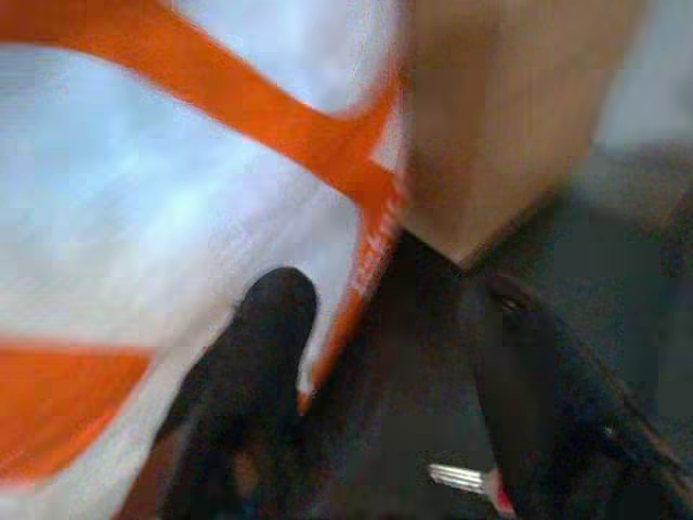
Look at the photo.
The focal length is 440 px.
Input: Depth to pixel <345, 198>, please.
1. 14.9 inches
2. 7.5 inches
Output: 2
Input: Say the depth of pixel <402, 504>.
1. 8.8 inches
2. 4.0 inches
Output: 1
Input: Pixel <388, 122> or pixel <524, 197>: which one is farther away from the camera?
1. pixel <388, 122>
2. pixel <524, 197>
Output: 2
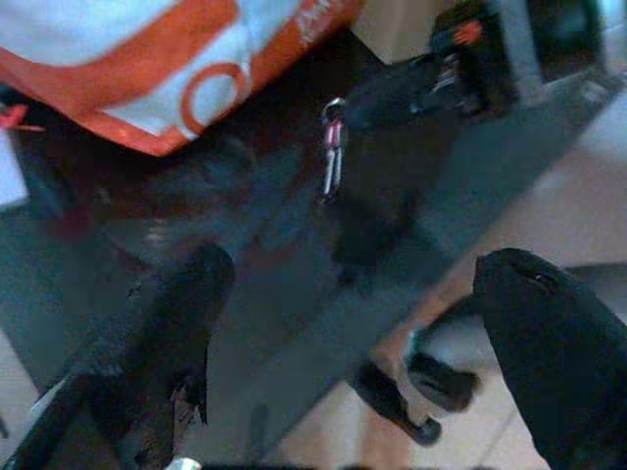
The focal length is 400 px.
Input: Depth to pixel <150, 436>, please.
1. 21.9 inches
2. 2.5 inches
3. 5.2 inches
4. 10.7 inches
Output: 2
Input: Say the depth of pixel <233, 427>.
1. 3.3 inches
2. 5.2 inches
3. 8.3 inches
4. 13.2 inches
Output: 3
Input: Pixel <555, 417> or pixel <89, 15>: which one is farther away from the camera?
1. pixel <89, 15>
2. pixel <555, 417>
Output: 1
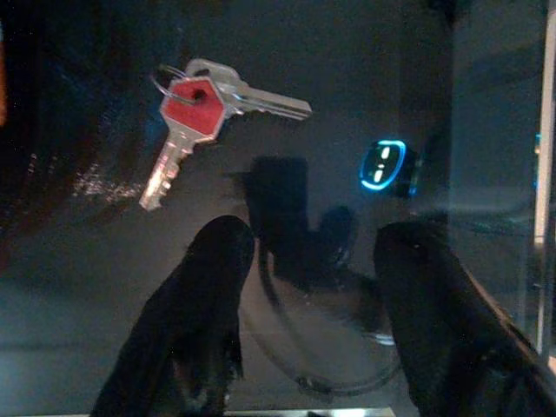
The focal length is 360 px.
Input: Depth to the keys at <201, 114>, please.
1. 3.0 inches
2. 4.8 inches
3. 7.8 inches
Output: 2
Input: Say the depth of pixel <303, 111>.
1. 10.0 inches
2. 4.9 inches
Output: 2
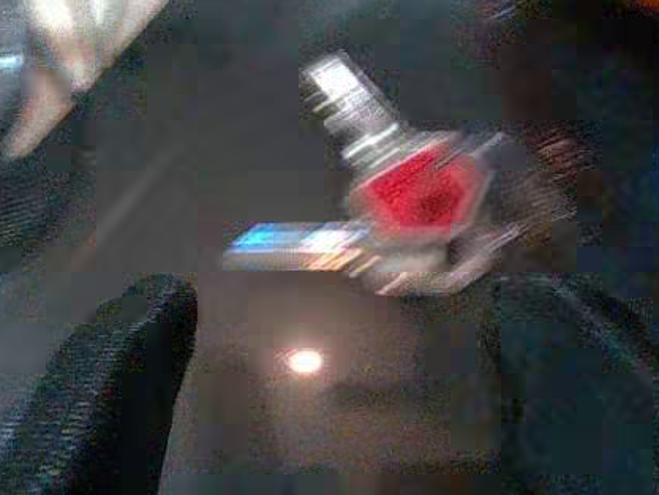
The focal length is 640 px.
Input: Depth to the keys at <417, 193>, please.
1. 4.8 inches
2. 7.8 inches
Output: 1
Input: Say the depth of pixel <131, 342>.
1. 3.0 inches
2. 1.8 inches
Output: 1
